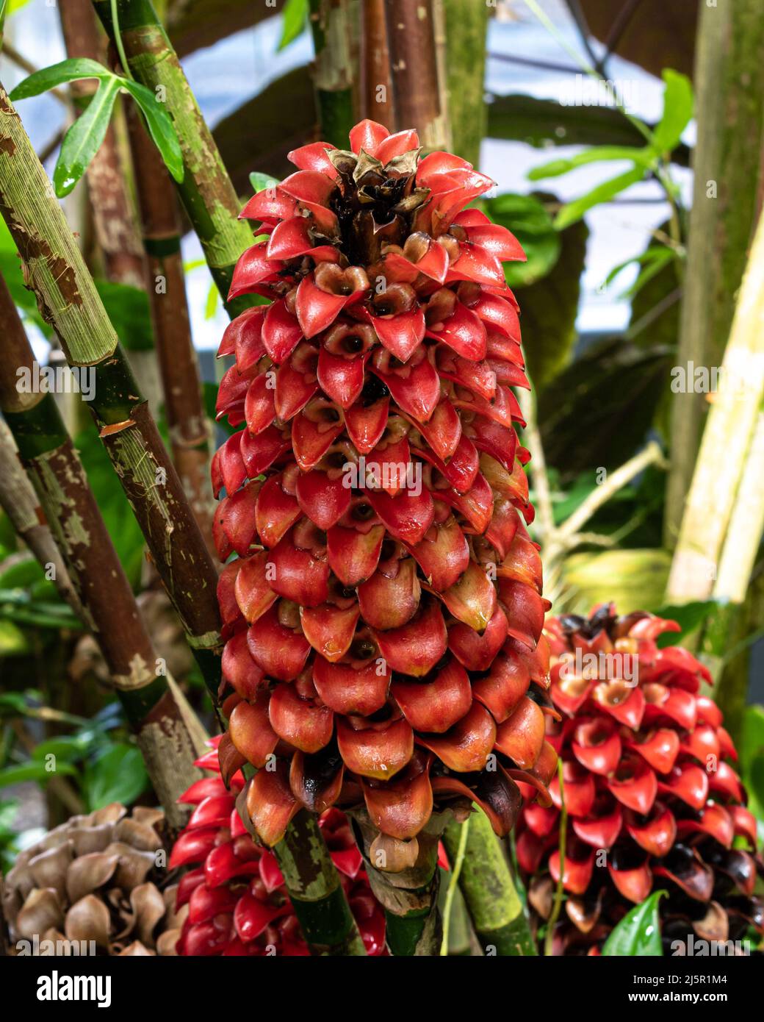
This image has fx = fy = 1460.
sensor-to-green leaf at pixel (564, 125) distance: 96.6cm
greater camera distance (the point at (147, 183), the glossy green leaf at pixel (591, 159)): the glossy green leaf at pixel (591, 159)
which farther the thin vine stem at pixel (562, 865) or the point at (438, 471): the thin vine stem at pixel (562, 865)
estimated depth of the point at (577, 715): 51.9cm
3D distance between the green leaf at pixel (564, 125) and the thin vine stem at pixel (562, 865): 61.7cm
lens-to-point at (394, 113) distance: 53.1cm
